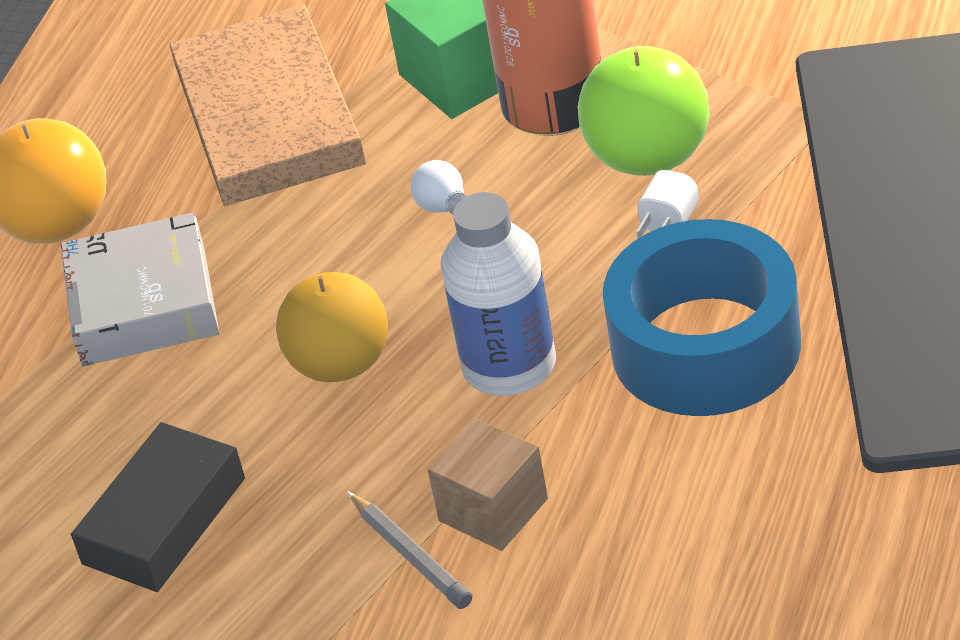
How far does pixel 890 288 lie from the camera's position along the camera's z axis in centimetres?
156.1

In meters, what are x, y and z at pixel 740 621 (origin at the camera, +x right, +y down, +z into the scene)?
(0.134, 0.155, 1.424)

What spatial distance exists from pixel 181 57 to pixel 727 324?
424mm

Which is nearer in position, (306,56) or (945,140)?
(945,140)

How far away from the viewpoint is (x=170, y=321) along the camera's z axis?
5.280 ft

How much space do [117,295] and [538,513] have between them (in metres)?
0.298

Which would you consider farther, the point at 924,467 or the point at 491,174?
the point at 491,174

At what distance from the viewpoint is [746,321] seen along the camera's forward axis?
1506 mm

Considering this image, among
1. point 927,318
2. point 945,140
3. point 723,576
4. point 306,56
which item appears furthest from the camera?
point 306,56

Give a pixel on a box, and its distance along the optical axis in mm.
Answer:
(266, 105), 1732 mm

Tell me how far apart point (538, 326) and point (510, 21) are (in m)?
0.212

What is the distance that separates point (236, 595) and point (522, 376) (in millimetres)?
204

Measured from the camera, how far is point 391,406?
5.134ft

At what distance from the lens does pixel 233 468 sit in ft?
5.005

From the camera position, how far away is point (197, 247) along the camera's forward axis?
1640mm

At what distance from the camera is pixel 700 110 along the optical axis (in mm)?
1637

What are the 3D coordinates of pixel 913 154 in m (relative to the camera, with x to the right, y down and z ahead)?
(0.255, -0.098, 1.636)

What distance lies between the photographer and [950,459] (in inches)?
57.97
